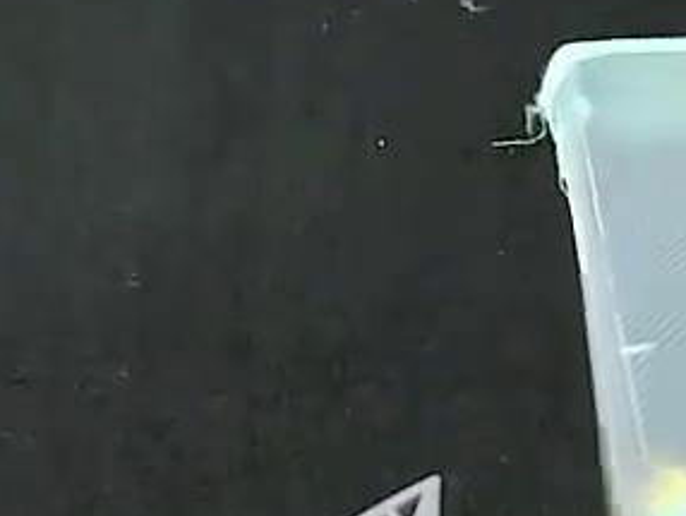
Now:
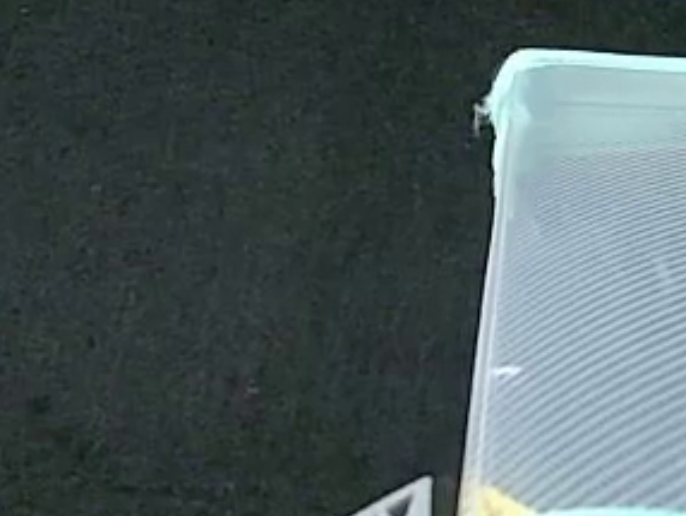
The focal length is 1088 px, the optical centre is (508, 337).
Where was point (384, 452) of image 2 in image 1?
[268, 330]
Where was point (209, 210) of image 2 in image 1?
[75, 101]
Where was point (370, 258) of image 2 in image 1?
[239, 145]
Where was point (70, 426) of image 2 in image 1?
out of view
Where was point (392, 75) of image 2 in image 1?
out of view
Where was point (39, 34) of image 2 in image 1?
out of view
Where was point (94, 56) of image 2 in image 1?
out of view
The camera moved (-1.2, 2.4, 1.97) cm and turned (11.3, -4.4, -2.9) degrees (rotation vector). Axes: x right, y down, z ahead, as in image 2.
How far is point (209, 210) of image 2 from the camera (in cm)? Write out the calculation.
Match in image 1: (75, 101)
Lens distortion: small
Without the rotation = (75, 101) rotated by (-11.3, 4.4, 2.9) degrees = (185, 304)
Parallax in y = 304 - 210 = 94 px
Pixels from centre = 304 - 337 = -33 px
Depth = (focal length * move down - pixels from centre * move ahead) / parallax = (1088 * 2.4 - (-33) * 1.97) / 94 = (2611.2 - (-65.01)) / 94 = 2676.21 / 94 = 28.5 cm
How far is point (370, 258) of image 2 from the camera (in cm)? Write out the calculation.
Match in image 1: (239, 145)
Lens distortion: small
Without the rotation = (239, 145) rotated by (-11.3, 4.4, 2.9) degrees = (334, 352)
Parallax in y = 352 - 258 = 94 px
Pixels from centre = 352 - 337 = 15 px
Depth = (focal length * move down - pixels from centre * move ahead) / parallax = (1088 * 2.4 - 15 * 1.97) / 94 = (2611.2 - 29.55) / 94 = 2581.65 / 94 = 27.5 cm
